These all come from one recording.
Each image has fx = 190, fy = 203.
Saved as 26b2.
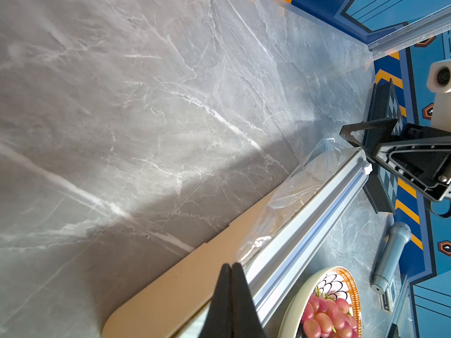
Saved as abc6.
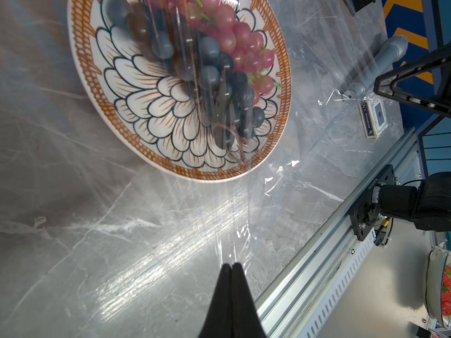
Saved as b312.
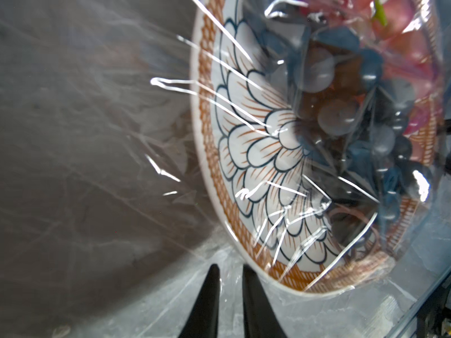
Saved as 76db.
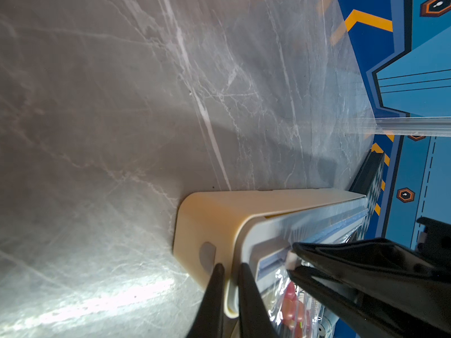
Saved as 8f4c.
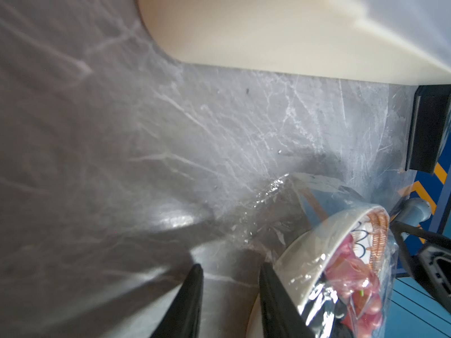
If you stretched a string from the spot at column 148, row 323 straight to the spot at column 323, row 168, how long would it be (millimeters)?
149 millimeters
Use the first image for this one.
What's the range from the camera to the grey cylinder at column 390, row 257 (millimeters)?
456 millimeters
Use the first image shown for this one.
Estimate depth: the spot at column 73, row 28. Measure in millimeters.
131 millimeters
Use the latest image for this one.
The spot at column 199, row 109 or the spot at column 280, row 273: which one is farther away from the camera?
The spot at column 280, row 273
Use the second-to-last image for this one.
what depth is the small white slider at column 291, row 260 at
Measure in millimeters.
128 millimeters
